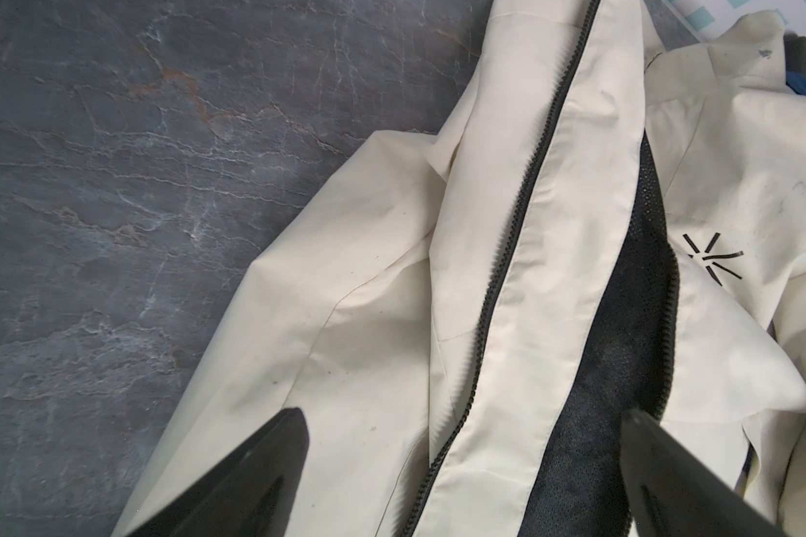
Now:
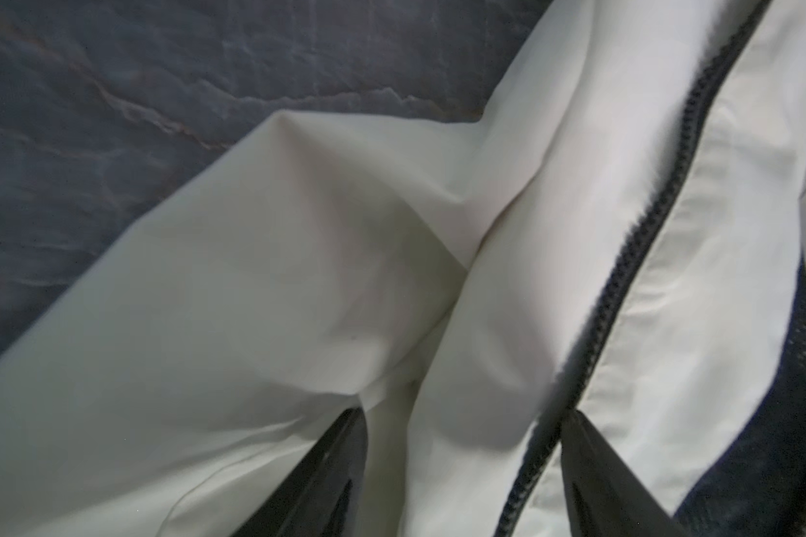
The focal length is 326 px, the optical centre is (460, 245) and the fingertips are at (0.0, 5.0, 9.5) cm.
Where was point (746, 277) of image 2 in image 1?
[594, 176]
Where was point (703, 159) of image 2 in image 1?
[560, 125]
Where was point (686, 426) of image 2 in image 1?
[585, 263]
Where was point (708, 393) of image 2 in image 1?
[586, 239]
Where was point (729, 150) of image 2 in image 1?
[573, 120]
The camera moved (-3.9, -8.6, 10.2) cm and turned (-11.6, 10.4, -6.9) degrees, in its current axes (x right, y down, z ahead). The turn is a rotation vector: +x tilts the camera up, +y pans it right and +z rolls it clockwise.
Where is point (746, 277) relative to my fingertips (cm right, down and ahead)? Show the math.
Same point in image 1: (594, 176)
Lens distortion: small
With the camera's turn undone = (594, 176) rotated by (11.6, -10.4, 6.9) degrees = (546, 123)
Parallax in x = 546 - 746 = -200 px
Pixels from centre = 546 - 460 = 86 px
Depth = (focal length * move right - pixels from centre * move ahead) / parallax = (326 * (-3.9) - 86 * 10.2) / (-200) = (-1271.4 - 877.2) / (-200) = -2148.6 / (-200) = 10.7 cm
Right of the camera = (x - centre x) * depth / focal length = (746 - 460) * 10.7 / 326 = 9.4 cm
Down from the camera = (y - centre y) * depth / focal length = (277 - 245) * 10.7 / 326 = 1.1 cm
Offset = (right, down, depth) - fingertips = (9.4, 1.1, 10.7) - (0.0, 5.0, 9.5) = (9.4, -3.9, 1.2) cm
Would the fingertips close on that exact spot? no
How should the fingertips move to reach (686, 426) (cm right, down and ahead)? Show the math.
Same point in image 1: (585, 263)
Lens distortion: small
With the camera's turn undone = (585, 263) rotated by (11.6, -10.4, 6.9) degrees = (522, 208)
Parallax in y = 208 - 426 = -218 px
Pixels from centre = 208 - 245 = -37 px
Depth = (focal length * move down - pixels from centre * move ahead) / parallax = (326 * (-8.6) - (-37) * 10.2) / (-218) = (-2803.6 - (-377.4)) / (-218) = -2426.2 / (-218) = 11.1 cm
Right of the camera: about 7.7 cm
Down from the camera: about 5.8 cm
Offset = (right, down, depth) - fingertips = (7.7, 5.8, 11.1) - (0.0, 5.0, 9.5) = (7.7, 0.8, 1.6) cm
Would the fingertips close on that exact spot? no
